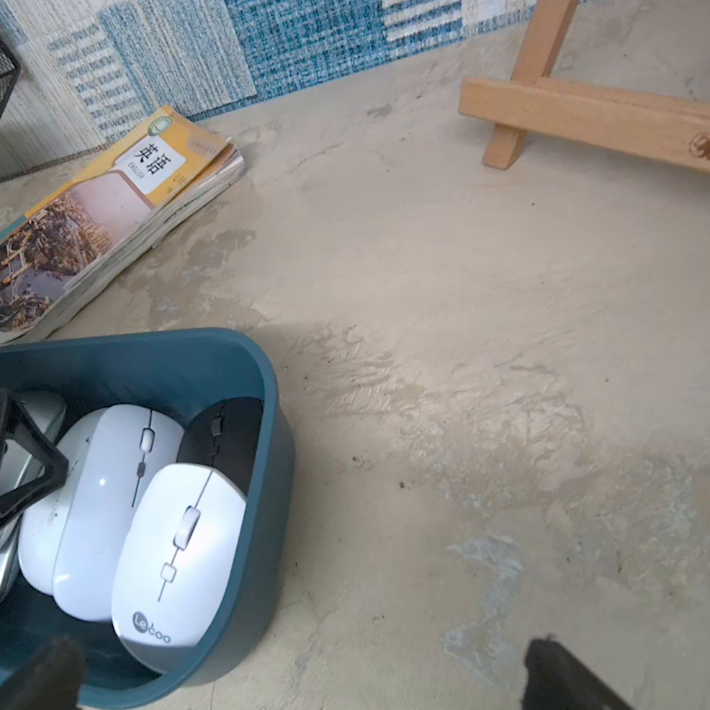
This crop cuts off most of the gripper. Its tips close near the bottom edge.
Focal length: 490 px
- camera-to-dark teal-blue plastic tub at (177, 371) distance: 289 millimeters
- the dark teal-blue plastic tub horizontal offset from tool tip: Left: 76 millimeters
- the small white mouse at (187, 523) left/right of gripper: Left
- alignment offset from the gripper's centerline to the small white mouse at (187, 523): Left: 51 millimeters / down: 53 millimeters
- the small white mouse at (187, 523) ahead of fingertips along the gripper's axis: 103 millimeters
